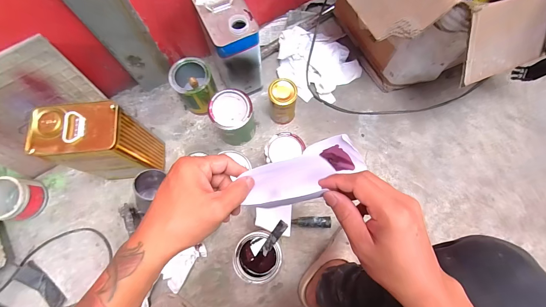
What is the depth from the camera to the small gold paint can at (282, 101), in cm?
71.6
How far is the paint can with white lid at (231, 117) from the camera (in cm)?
71.2
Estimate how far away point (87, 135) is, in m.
0.583
